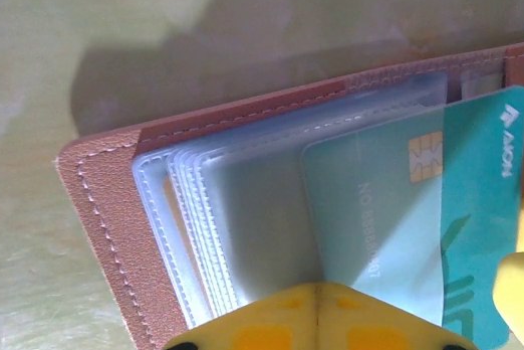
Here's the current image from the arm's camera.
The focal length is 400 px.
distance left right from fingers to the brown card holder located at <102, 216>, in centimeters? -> left 4.3
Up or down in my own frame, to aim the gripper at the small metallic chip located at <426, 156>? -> up
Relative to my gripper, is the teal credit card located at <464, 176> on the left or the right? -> right
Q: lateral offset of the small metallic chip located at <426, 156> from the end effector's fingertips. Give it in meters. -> right 0.023
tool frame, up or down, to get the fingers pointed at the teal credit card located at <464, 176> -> up
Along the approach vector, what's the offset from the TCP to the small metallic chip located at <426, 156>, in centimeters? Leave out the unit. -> 0.7
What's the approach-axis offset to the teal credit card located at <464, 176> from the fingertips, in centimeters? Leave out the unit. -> 1.0
